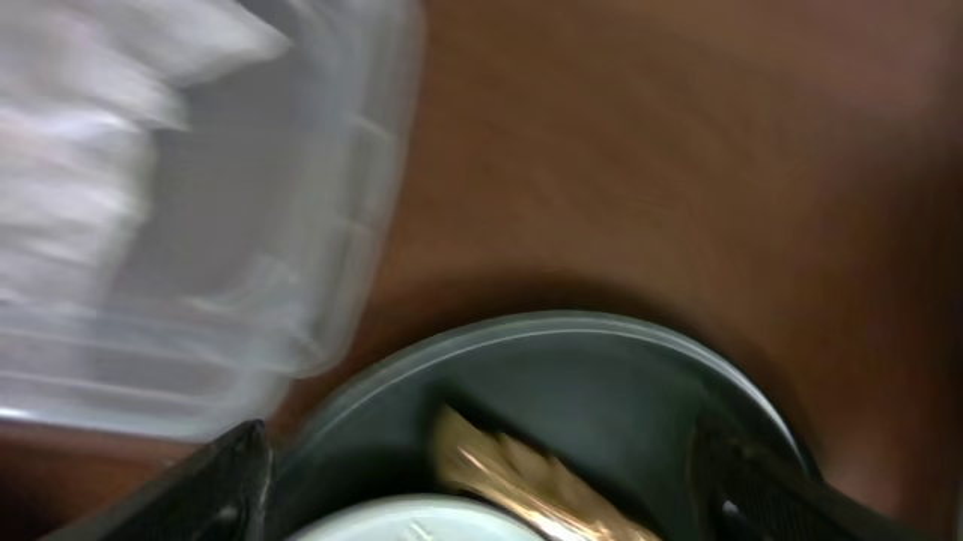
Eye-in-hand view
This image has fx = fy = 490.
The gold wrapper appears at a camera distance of 9.2 inches.
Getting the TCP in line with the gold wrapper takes 0.2 inches right and 4.5 inches down.
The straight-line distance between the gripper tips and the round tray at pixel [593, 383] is 7.1 inches.
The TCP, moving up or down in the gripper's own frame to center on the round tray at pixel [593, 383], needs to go 3.9 inches down.
